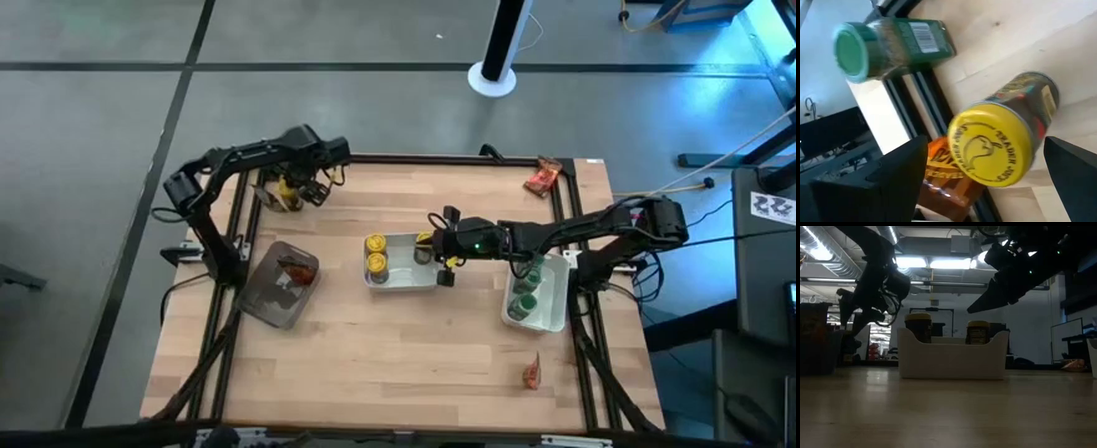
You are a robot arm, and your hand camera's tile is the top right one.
Width-wise, the green-lidded jar at pixel (887, 45) comes in at 4.5cm.
Depth-wise, of the green-lidded jar at pixel (887, 45) and the yellow-lidded jar at pixel (994, 141), the nearer is the yellow-lidded jar.
